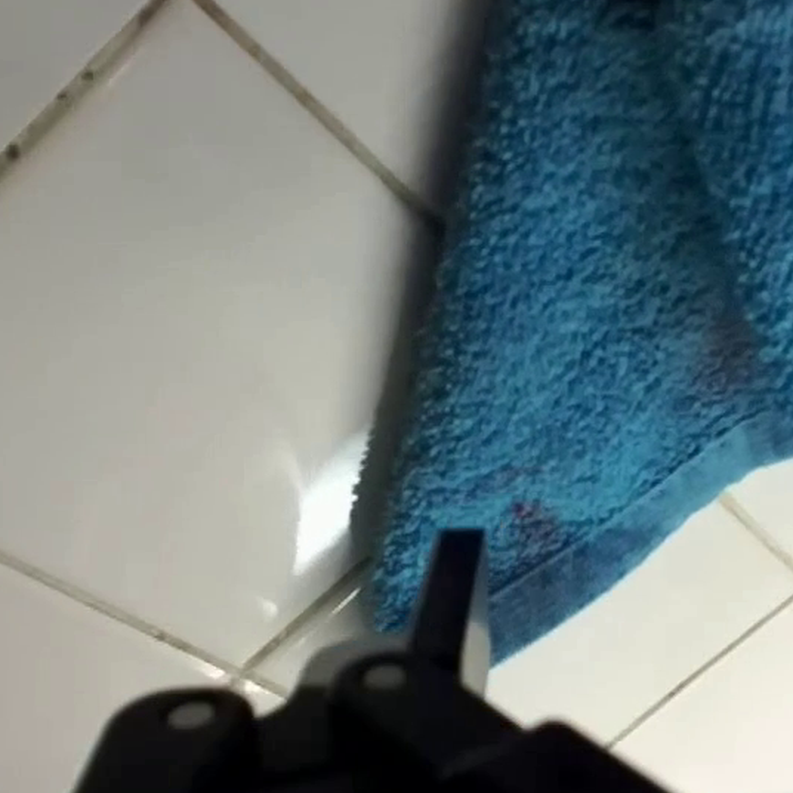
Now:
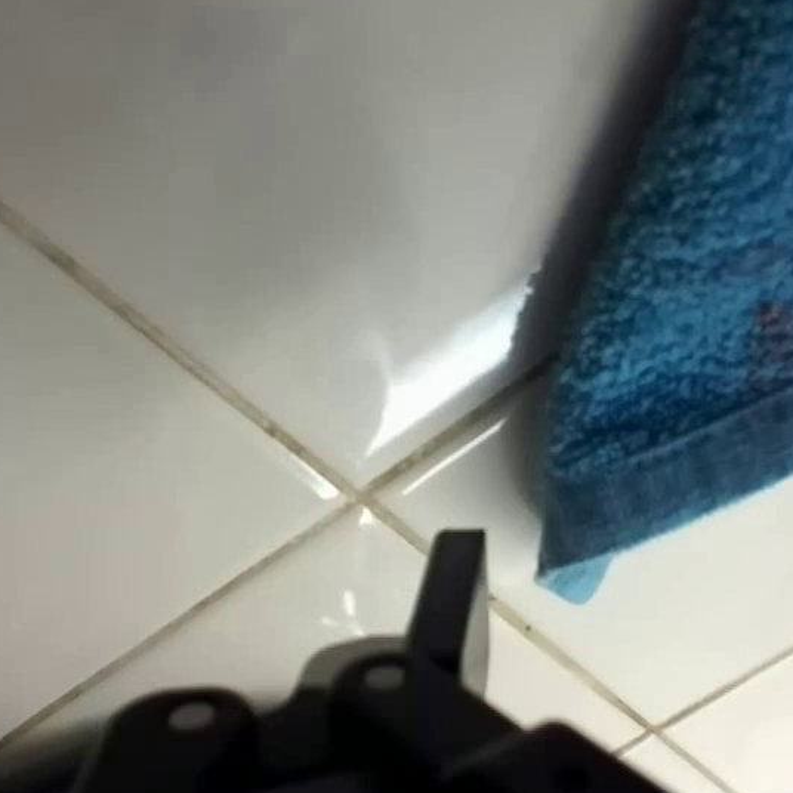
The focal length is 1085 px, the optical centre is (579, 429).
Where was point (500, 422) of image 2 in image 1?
[341, 604]
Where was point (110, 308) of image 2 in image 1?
[21, 572]
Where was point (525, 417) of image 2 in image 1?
[359, 600]
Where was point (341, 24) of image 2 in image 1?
[166, 364]
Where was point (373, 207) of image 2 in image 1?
[212, 474]
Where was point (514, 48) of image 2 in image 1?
[297, 357]
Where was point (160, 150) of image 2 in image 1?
[45, 463]
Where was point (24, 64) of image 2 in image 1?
out of view
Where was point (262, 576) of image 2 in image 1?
hidden
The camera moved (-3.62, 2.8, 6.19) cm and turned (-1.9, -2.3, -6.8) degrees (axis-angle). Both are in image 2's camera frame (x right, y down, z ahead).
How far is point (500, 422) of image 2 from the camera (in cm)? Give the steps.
Same point in image 1: (341, 604)
Lens distortion: small
With the camera's turn undone = (341, 604) rotated by (1.9, 2.3, 6.8) degrees = (370, 540)
Parallax in x = 370 - 500 = -130 px
Pixels from centre = 370 - 579 = -209 px
Depth = (focal length * move right - pixels from centre * move ahead) / parallax = (1085 * (-3.62) - (-209) * 6.19) / (-130) = (-3927.7 - (-1293.71)) / (-130) = -2633.99 / (-130) = 20.3 cm
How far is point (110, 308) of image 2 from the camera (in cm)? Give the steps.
Same point in image 1: (21, 572)
Lens distortion: small
With the camera's turn undone = (21, 572) rotated by (1.9, 2.3, 6.8) degrees = (66, 470)
Parallax in y = 470 - 308 = 162 px
Pixels from centre = 470 - 429 = 41 px
Depth = (focal length * move down - pixels from centre * move ahead) / parallax = (1085 * 2.8 - 41 * 6.19) / 162 = (3038 - 253.79) / 162 = 2784.21 / 162 = 17.2 cm
